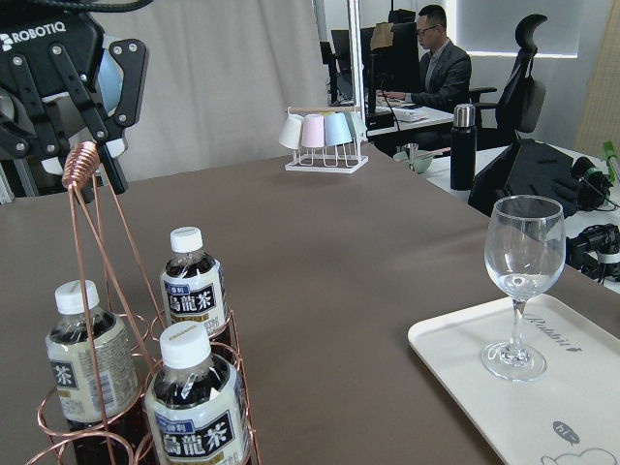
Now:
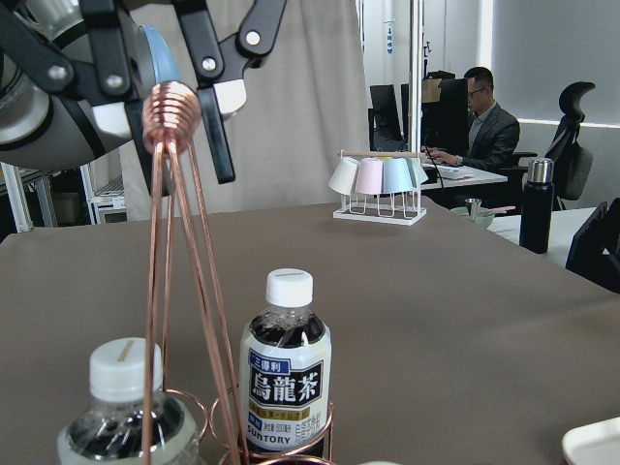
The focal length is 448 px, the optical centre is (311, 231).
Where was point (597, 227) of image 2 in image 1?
[501, 165]
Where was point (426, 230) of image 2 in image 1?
[364, 176]
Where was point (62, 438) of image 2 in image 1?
[46, 333]
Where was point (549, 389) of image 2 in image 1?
[417, 298]
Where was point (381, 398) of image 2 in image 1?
[293, 313]
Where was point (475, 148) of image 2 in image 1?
[431, 87]
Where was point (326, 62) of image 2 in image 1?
[278, 15]
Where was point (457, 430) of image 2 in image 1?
[342, 330]
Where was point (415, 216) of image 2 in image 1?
[356, 164]
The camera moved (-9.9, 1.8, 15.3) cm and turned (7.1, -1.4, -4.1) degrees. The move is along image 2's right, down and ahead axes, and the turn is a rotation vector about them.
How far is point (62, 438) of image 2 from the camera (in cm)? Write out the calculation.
Same point in image 1: (46, 333)
Lens distortion: small
With the camera's turn undone = (46, 333) rotated by (-7.1, 1.4, 4.1) degrees = (43, 372)
Parallax in y = 372 - 438 = -66 px
Pixels from centre = 372 - 231 = 141 px
Depth = (focal length * move down - pixels from centre * move ahead) / parallax = (448 * 1.8 - 141 * 15.3) / (-66) = (806.4 - 2157.3) / (-66) = -1350.9 / (-66) = 20.5 cm
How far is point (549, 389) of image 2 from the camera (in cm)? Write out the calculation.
Same point in image 1: (417, 298)
Lens distortion: small
With the camera's turn undone = (417, 298) rotated by (-7.1, 1.4, 4.1) degrees = (425, 365)
Parallax in x = 425 - 549 = -124 px
Pixels from centre = 425 - 311 = 114 px
Depth = (focal length * move right - pixels from centre * move ahead) / parallax = (448 * (-9.9) - 114 * 15.3) / (-124) = (-4435.2 - 1744.2) / (-124) = -6179.4 / (-124) = 49.8 cm
